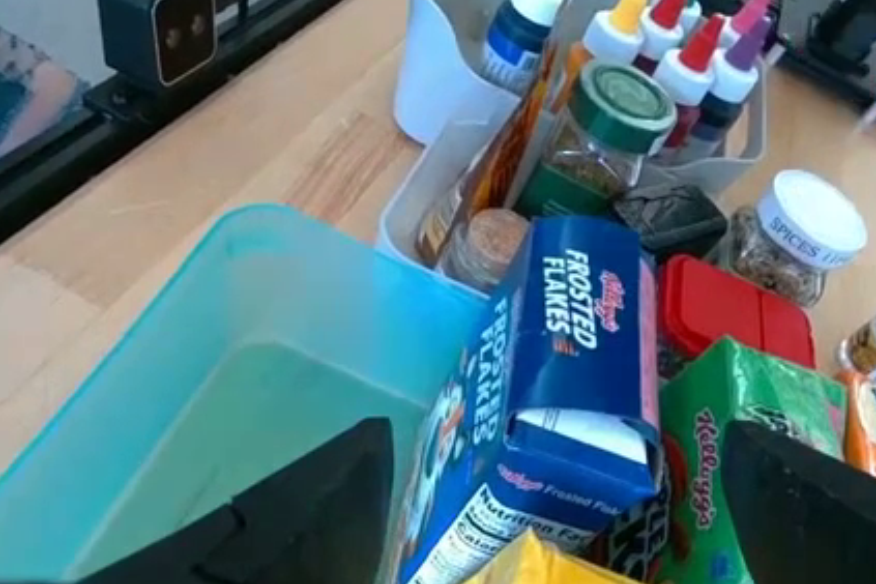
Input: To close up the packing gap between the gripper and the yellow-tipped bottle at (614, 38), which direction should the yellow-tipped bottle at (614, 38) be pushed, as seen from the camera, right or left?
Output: left
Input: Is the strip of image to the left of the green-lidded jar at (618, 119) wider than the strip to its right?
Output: yes
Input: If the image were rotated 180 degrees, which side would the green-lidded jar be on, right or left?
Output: left
